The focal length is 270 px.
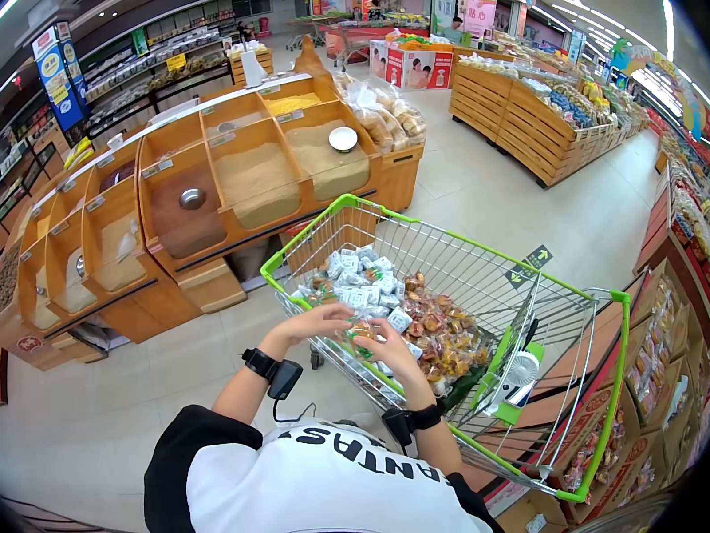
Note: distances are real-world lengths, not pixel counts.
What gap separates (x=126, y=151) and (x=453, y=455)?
196.3 centimetres

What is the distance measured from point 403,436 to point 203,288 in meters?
1.263

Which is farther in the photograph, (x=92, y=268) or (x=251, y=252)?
(x=251, y=252)

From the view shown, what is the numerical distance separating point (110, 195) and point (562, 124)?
315.9cm

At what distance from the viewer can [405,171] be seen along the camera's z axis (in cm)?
155.3

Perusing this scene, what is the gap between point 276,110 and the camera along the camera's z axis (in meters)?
1.348

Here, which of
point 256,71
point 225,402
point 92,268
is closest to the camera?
point 225,402

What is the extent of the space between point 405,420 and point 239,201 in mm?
1075

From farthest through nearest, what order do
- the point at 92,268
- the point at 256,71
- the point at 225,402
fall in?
the point at 256,71
the point at 92,268
the point at 225,402

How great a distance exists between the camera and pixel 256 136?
4.024 feet

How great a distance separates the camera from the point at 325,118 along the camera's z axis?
136.3 centimetres

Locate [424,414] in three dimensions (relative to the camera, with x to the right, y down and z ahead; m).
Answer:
(0.113, 0.234, 0.377)

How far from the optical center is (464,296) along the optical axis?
90.8 cm

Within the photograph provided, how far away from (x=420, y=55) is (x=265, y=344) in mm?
3821

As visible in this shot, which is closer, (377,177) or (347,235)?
(377,177)

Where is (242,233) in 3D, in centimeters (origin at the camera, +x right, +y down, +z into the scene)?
(-52.0, -15.1, 118.2)

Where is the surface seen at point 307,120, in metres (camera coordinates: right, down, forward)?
(-0.250, -0.790, 1.314)

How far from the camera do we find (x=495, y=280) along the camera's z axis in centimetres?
77.5

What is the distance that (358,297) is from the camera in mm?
827

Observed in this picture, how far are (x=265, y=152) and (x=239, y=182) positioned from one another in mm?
220

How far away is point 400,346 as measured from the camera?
42.1 cm

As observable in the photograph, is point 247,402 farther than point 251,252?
No

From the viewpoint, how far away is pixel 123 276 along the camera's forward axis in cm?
95.3
